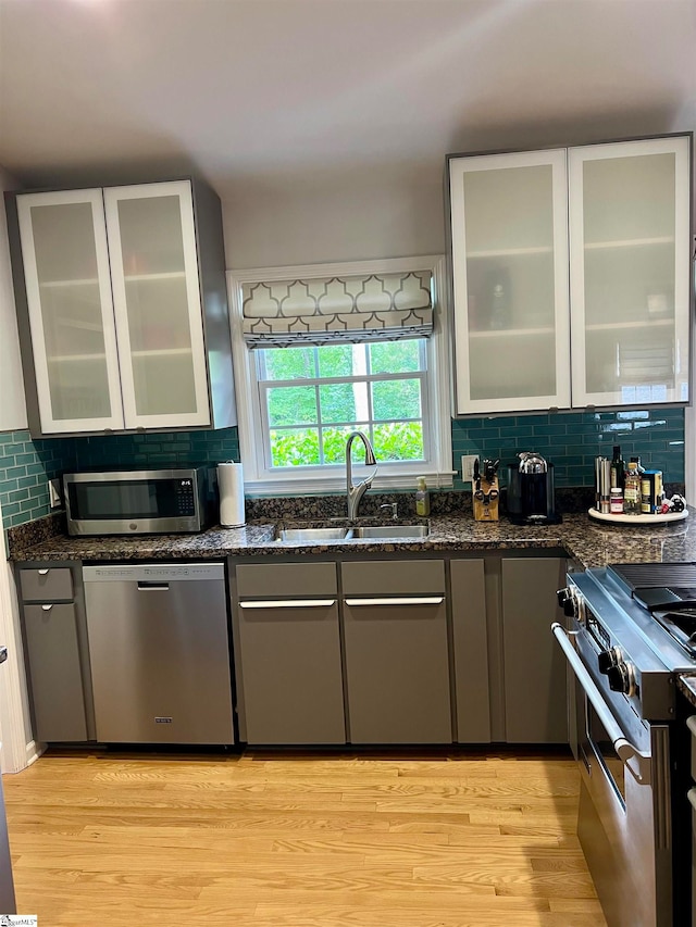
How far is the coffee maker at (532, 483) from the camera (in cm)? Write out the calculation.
Edge pixels: (532, 452), (532, 523)
True size ≈ 30.7 cm
Apparent size = 523 − 452 = 71 px
Focal length ≈ 650 px
Depth = focal length × true size ÷ apparent size = 650 × 30.7 ÷ 71 = 281.1 cm
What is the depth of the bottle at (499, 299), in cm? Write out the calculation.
Edge pixels: (500, 267), (500, 330)
True size ≈ 26.0 cm
Apparent size = 330 − 267 = 63 px
Depth = focal length × true size ÷ apparent size = 650 × 26.0 ÷ 63 = 268.3 cm
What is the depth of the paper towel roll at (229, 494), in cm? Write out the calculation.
Edge pixels: (229, 461), (233, 528)
True size ≈ 30.7 cm
Apparent size = √((233 − 229)² + (528 − 461)²) = 67 px
Depth = focal length × true size ÷ apparent size = 650 × 30.7 ÷ 67 = 297.8 cm
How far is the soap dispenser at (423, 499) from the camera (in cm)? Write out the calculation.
Edge pixels: (421, 476), (423, 517)
True size ≈ 19.4 cm
Apparent size = √((423 − 421)² + (517 − 476)²) = 41 px
Depth = focal length × true size ÷ apparent size = 650 × 19.4 ÷ 41 = 307.6 cm
